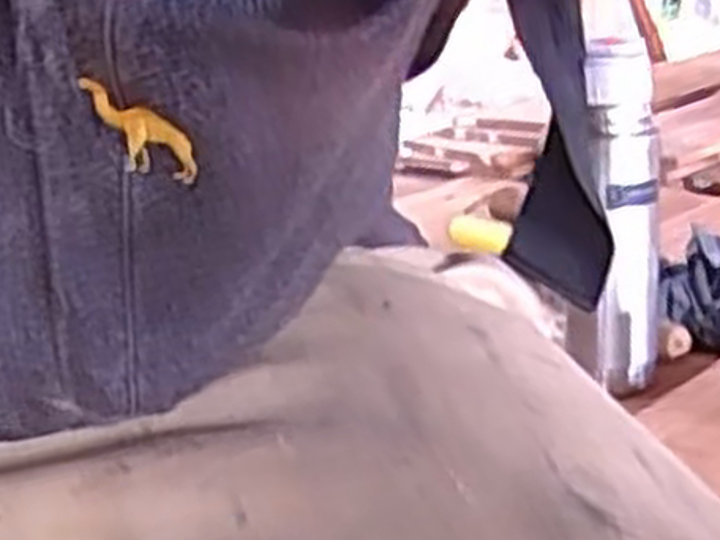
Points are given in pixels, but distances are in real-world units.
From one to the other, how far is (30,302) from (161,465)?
0.05 metres

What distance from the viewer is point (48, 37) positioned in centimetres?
18.8

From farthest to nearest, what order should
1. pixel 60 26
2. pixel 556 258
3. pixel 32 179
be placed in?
pixel 556 258, pixel 32 179, pixel 60 26

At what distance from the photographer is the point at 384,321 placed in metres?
0.32

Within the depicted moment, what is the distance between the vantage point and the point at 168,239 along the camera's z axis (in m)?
0.22

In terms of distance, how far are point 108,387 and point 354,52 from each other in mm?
98

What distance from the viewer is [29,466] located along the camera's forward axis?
27.3 cm

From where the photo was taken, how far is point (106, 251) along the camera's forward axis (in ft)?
0.73

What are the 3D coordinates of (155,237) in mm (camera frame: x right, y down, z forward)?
(-36, -6, 220)

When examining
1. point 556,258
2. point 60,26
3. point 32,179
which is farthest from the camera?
point 556,258

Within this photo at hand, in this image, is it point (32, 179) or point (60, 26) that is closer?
point (60, 26)

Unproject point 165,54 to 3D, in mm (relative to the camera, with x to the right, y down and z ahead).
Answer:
(-29, -32, 186)

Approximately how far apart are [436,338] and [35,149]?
0.450ft

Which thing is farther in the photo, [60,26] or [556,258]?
[556,258]

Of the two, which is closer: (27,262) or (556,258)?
(27,262)

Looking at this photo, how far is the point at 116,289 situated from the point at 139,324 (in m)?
0.01

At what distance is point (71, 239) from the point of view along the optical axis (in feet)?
0.73

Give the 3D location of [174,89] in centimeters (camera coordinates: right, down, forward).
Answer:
(-2.9, -2.8, 19.1)

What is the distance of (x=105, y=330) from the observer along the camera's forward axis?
23.7 cm

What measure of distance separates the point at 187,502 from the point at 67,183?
0.08 m

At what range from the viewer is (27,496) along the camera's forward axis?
10.49 inches

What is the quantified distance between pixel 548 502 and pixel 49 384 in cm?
10.4

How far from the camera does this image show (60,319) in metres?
0.23
